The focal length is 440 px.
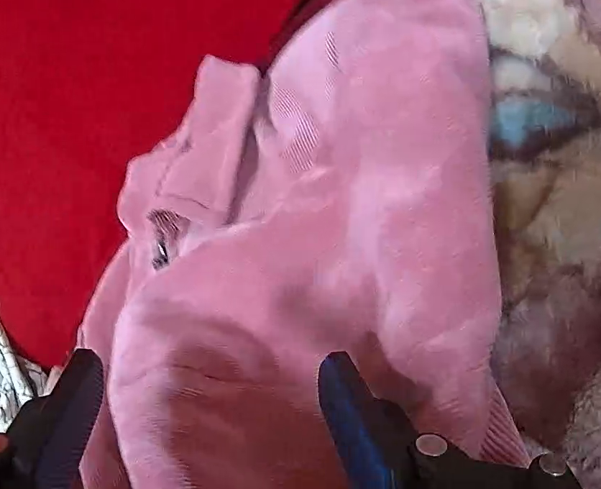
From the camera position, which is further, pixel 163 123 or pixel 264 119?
pixel 163 123

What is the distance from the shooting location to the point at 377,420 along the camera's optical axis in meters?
0.089

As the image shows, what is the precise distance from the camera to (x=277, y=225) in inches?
6.42

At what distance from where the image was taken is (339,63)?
15.9 cm

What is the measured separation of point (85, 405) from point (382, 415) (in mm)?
71

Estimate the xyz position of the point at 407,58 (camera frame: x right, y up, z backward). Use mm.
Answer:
(37, 58, -131)

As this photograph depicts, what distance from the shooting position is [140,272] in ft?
1.004

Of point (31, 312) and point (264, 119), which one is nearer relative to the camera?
point (264, 119)

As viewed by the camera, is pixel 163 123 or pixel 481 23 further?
pixel 163 123

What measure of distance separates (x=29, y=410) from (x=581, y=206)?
14.9 cm

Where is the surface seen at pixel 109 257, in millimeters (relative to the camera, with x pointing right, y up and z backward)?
(-243, -18, -529)

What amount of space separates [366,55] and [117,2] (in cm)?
30.6

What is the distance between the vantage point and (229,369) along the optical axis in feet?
0.482

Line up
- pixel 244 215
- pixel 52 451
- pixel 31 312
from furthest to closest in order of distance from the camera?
pixel 31 312 > pixel 244 215 > pixel 52 451

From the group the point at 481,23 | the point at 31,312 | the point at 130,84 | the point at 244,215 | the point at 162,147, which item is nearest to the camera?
the point at 481,23

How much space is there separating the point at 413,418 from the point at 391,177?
0.224 ft

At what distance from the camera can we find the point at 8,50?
1.291ft

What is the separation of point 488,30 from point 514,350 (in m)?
0.112

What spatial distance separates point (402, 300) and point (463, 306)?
1.8 centimetres

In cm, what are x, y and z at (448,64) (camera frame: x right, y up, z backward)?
(4.9, 5.5, -12.5)

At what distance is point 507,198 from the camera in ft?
0.419

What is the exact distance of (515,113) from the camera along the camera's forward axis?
13.1cm

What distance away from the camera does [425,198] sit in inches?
4.71
